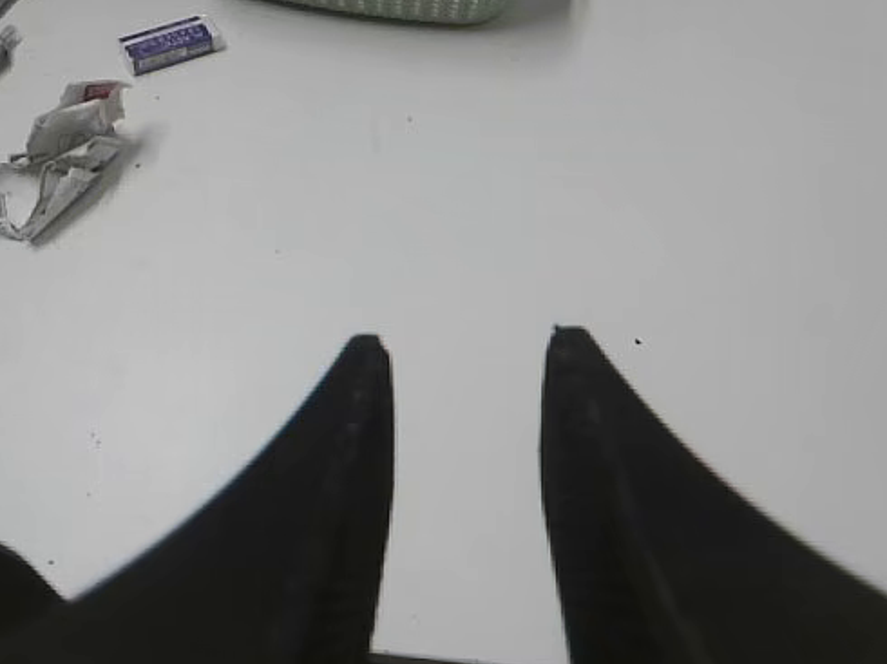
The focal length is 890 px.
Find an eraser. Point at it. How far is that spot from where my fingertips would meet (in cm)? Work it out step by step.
Where the fingertips would meet: pixel (473, 403), depth ~ 12.1 cm
Eraser: pixel (165, 46), depth ~ 45.2 cm
Forward = object depth - fingertip depth = 45.2 - 12.1 = 33.1 cm
Right of the fingertips ~ -15.9 cm
Down from the fingertips ~ -11.2 cm
Distance = sqrt(forward**2 + right**2 + down**2) = sqrt(33.1**2 + (-15.9)**2 + (-11.2)**2) = 38.4 cm
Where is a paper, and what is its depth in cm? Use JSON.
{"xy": [20, 196], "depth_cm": 39.7}
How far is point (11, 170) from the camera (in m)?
0.403
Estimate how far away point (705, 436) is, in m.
0.361
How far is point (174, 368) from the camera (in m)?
0.355
